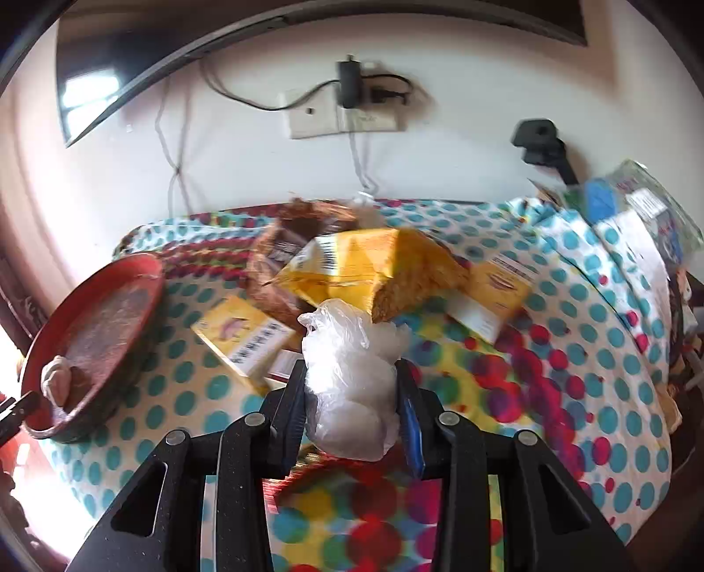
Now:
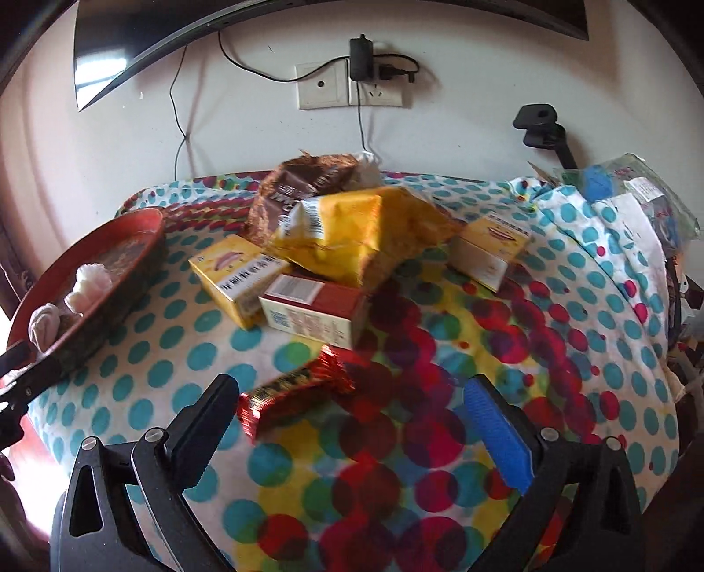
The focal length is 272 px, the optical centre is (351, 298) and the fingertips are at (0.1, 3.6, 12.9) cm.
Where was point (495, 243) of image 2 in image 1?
[497, 296]
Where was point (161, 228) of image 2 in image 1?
[160, 276]
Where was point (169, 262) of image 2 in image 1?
[172, 316]
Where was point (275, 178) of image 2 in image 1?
[272, 235]
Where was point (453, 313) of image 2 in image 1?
[453, 374]
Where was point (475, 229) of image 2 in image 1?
[478, 277]
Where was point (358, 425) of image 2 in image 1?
[365, 491]
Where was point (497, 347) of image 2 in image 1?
[494, 407]
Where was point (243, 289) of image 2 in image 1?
[253, 364]
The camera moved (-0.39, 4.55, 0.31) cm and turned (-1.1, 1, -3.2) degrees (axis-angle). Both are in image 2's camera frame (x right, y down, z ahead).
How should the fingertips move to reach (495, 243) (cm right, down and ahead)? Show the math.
Same point in image 1: (497, 296)
Lens distortion: too large to triangulate
Depth ≈ 19.2 cm
Right of the camera ≈ 11.5 cm
Down from the camera ≈ -4.4 cm
Offset = (right, down, depth) − fingertips = (11.5, -4.4, 19.2) − (0.1, 3.6, 12.9) = (11.4, -8.0, 6.3) cm
Between the fingers? no
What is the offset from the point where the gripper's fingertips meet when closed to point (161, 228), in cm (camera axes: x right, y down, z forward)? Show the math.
Same point in image 1: (160, 276)
Lens distortion: too large to triangulate
Depth ≈ 24.0 cm
Right of the camera ≈ -21.1 cm
Down from the camera ≈ -7.9 cm
Offset = (right, down, depth) − fingertips = (-21.1, -7.9, 24.0) − (0.1, 3.6, 12.9) = (-21.2, -11.5, 11.1) cm
Between the fingers? no
